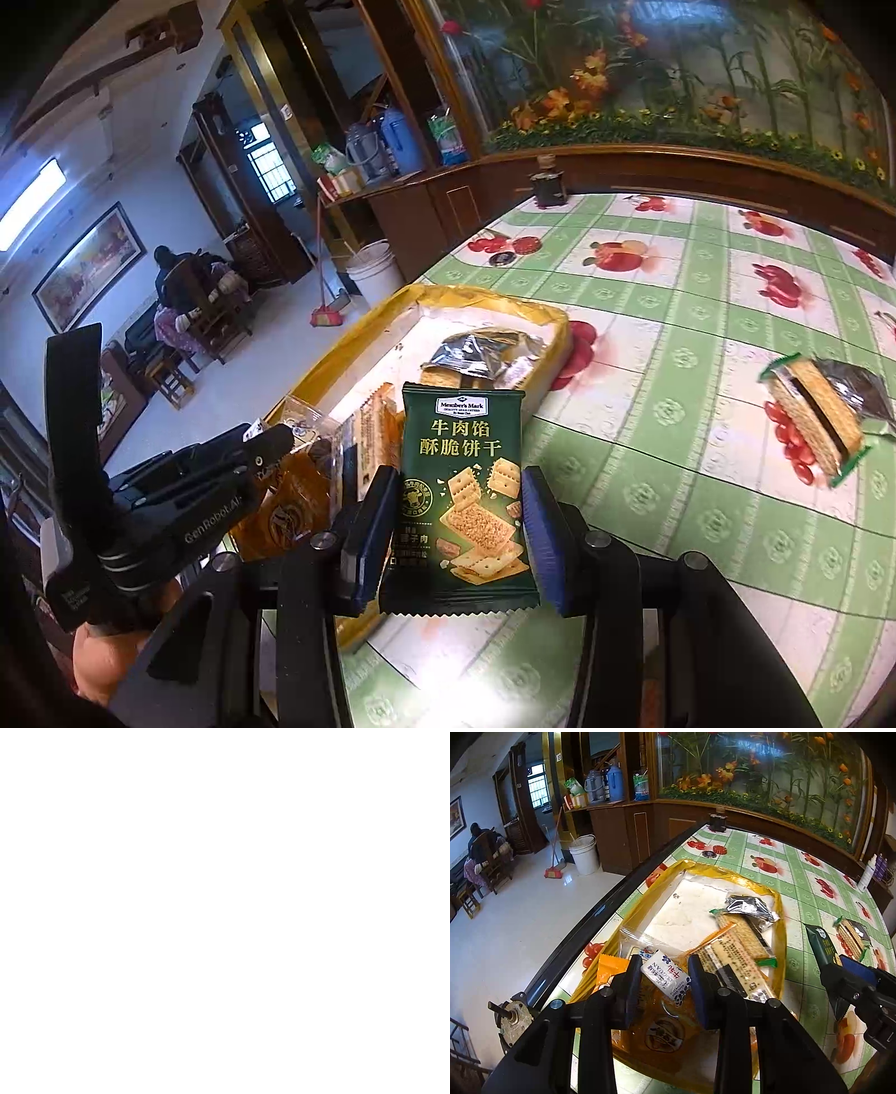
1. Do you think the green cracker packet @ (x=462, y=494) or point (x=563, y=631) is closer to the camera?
the green cracker packet @ (x=462, y=494)
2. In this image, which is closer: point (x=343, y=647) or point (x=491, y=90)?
point (x=343, y=647)
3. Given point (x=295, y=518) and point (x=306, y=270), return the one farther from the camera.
point (x=306, y=270)
